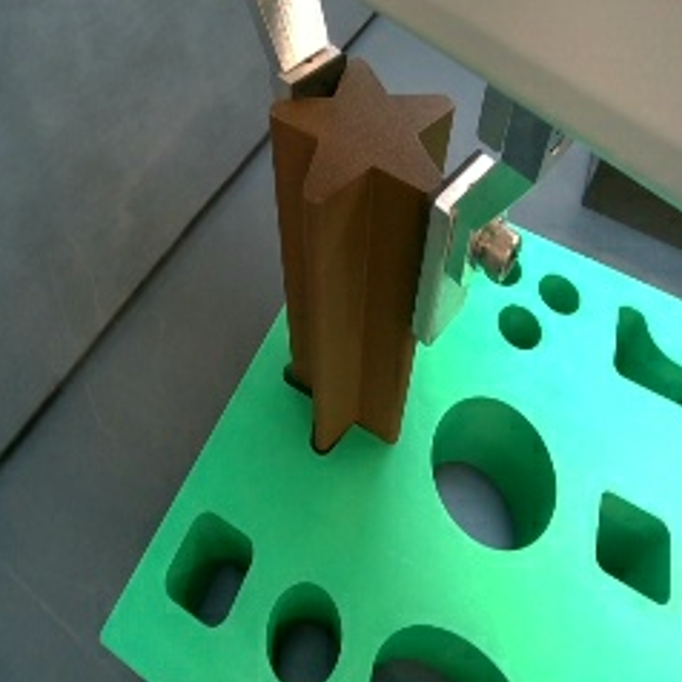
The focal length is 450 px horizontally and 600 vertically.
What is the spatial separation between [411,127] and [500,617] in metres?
0.13

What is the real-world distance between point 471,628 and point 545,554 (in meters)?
0.04

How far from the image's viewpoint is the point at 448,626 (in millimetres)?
157

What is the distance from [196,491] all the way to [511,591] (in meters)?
0.12

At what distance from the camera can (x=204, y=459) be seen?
0.18 metres

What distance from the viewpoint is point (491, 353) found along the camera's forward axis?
21.2 cm

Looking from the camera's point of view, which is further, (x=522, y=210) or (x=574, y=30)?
(x=522, y=210)

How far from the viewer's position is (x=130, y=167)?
0.917 feet

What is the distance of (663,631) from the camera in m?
0.16

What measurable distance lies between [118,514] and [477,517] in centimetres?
17.5

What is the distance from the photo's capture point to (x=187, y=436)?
0.24m

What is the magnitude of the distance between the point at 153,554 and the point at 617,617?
170mm

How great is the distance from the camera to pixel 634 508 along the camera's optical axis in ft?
0.60

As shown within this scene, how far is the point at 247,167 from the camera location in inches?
13.59

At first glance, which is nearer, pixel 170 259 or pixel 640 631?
pixel 640 631

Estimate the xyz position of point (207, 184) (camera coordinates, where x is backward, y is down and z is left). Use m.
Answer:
(-0.320, -0.084, 0.095)

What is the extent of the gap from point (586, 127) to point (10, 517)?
0.26 m

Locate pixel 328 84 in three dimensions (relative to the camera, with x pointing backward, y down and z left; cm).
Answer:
(-13.6, -5.8, 0.4)

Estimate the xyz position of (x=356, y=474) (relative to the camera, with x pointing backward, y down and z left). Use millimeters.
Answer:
(-182, 41, -6)

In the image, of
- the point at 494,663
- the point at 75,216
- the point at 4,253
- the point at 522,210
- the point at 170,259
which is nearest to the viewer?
the point at 494,663

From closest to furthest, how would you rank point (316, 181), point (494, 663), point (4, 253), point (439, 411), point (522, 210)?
point (316, 181), point (494, 663), point (439, 411), point (4, 253), point (522, 210)

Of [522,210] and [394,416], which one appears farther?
[522,210]

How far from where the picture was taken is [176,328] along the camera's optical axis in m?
0.27
